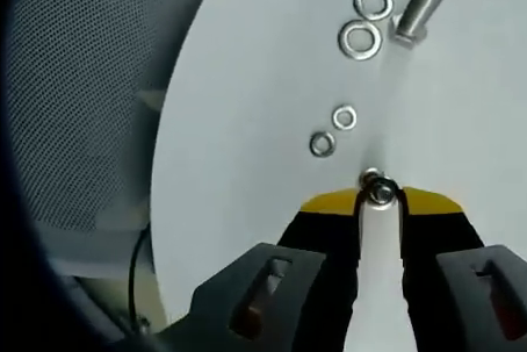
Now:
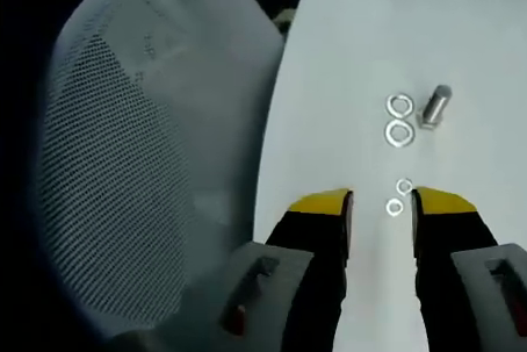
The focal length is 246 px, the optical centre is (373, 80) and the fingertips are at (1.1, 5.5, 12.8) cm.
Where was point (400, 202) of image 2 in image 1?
[333, 138]
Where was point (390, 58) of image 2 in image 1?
out of view
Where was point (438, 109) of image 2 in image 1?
[421, 16]
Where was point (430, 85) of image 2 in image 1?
out of view
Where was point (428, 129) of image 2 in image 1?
[402, 43]
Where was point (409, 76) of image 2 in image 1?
out of view
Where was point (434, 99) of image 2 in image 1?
out of view
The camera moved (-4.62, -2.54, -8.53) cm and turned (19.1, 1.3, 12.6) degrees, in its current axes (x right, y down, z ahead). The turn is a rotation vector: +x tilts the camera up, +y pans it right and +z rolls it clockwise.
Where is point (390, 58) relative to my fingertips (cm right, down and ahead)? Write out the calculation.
Same point in image 1: out of view, so can't triangulate
Depth ~ 36.2 cm
Right of the camera = (x - centre x) * depth / focal length = (390 - 373) * 36.2 / 246 = 2.5 cm
Down from the camera = (y - centre y) * depth / focal length = (58 - 80) * 36.2 / 246 = -3.2 cm
Offset = (right, down, depth) - fingertips = (2.5, -3.2, 36.2) - (1.1, 5.5, 12.8) = (1.4, -8.7, 23.4) cm
Would the fingertips close on that exact spot? no
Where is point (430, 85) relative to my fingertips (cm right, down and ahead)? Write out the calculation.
Same point in image 1: out of view, so can't triangulate
Depth ~ 33.8 cm
Right of the camera = (x - centre x) * depth / focal length = (430 - 373) * 33.8 / 246 = 7.8 cm
Down from the camera = (y - centre y) * depth / focal length = (85 - 80) * 33.8 / 246 = 0.7 cm
Offset = (right, down, depth) - fingertips = (7.8, 0.7, 33.8) - (1.1, 5.5, 12.8) = (6.7, -4.8, 21.0) cm
Would the fingertips close on that exact spot? no
